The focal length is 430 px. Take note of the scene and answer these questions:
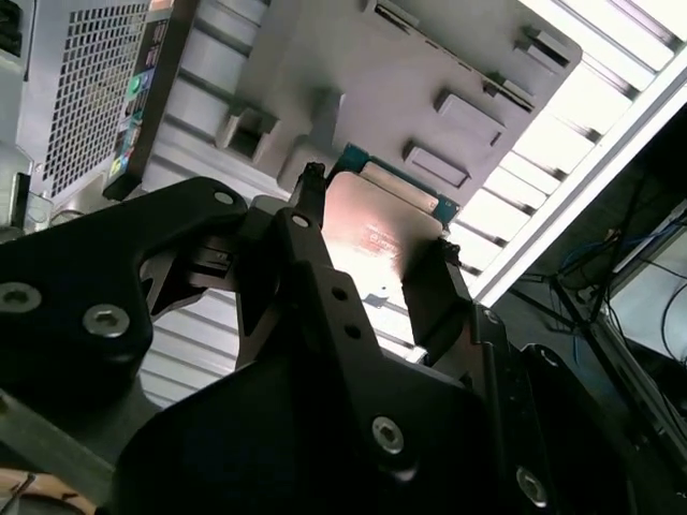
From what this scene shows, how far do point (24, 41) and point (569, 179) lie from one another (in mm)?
387

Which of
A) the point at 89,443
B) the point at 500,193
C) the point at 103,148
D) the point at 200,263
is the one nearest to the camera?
the point at 89,443

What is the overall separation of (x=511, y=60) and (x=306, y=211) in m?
0.27

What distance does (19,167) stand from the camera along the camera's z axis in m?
0.21

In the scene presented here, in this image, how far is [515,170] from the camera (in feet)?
1.22

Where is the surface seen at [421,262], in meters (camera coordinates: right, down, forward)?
(0.029, 0.002, 0.153)

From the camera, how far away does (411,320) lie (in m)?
0.15

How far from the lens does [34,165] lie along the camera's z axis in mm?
213

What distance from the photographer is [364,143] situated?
0.35m

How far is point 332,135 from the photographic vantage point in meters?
0.24

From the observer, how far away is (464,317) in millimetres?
119

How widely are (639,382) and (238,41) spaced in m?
1.21

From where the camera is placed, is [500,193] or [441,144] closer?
[441,144]

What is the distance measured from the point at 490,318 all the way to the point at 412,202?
0.05 meters

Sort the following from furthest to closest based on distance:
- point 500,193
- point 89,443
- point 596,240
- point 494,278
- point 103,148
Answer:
point 596,240 → point 494,278 → point 500,193 → point 103,148 → point 89,443

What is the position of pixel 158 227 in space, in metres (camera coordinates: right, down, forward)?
(-0.038, -0.006, 0.087)

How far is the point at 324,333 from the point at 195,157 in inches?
13.22

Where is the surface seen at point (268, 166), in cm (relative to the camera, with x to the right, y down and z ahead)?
(-6.3, -7.7, 36.8)

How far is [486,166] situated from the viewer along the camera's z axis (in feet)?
1.19

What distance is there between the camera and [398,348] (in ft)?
1.62

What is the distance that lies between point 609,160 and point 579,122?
0.155ft

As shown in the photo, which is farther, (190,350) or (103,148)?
(190,350)

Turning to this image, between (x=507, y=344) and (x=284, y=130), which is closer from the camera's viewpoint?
(x=507, y=344)
